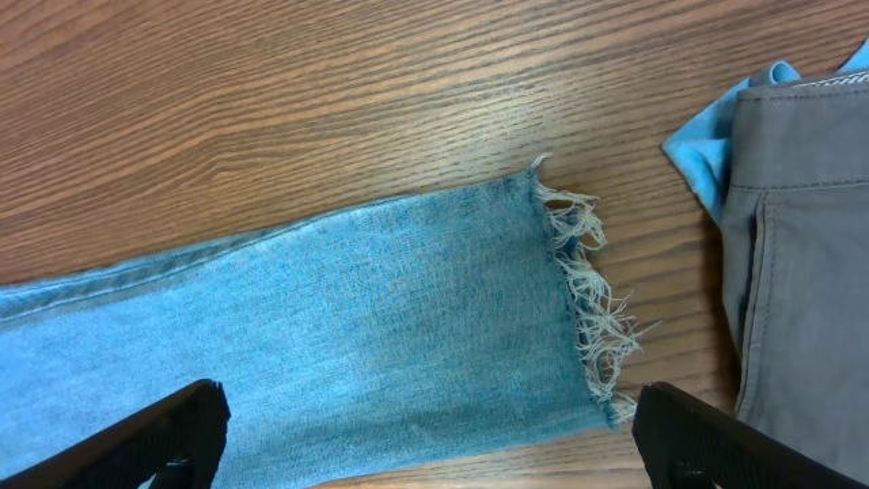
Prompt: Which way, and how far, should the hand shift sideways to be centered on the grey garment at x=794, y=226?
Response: 13.7 centimetres right

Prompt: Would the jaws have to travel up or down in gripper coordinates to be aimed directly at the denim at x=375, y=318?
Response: down

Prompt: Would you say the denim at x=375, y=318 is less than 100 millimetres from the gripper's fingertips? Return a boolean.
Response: false

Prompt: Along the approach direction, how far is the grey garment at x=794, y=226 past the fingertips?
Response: 8.2 centimetres

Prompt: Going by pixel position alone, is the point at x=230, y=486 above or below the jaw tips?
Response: below

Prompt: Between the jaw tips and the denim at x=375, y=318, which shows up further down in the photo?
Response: the jaw tips

